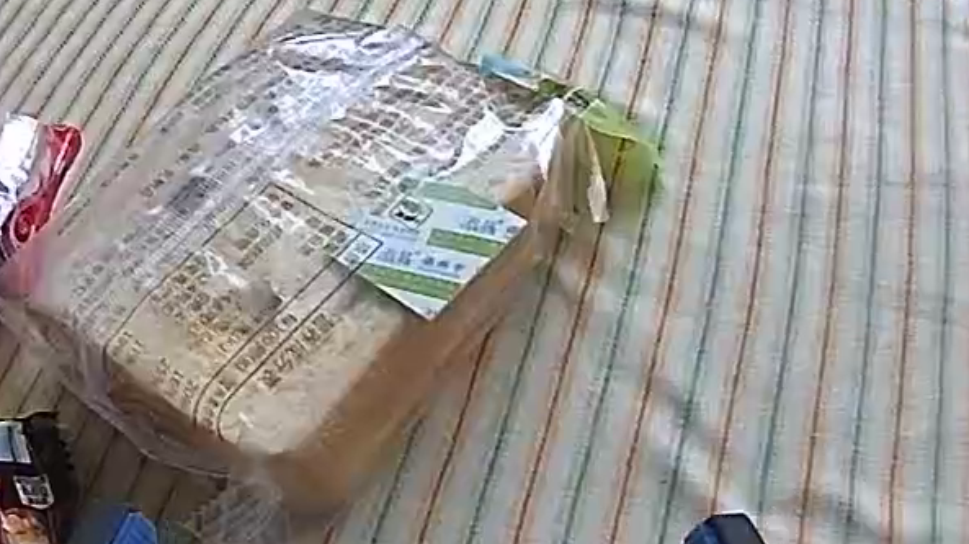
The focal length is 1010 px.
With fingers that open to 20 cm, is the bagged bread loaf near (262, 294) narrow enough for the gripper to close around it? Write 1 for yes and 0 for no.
1
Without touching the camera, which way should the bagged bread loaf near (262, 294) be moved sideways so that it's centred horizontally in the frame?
right
